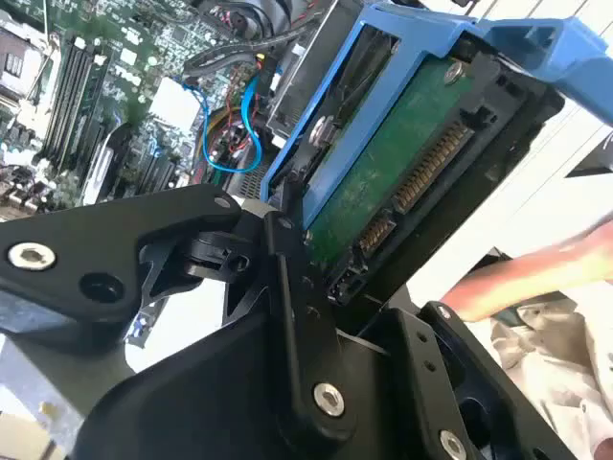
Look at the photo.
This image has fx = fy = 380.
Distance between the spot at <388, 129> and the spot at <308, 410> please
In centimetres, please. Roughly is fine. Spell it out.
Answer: Nine centimetres
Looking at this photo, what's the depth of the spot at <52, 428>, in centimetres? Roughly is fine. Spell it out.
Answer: Six centimetres
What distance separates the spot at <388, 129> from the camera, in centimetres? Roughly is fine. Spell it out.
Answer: Twelve centimetres
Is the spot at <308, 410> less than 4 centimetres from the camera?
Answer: No
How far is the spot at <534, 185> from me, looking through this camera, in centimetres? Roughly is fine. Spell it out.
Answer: Forty-seven centimetres
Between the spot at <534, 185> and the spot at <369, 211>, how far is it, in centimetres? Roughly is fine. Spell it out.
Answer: Forty-five centimetres
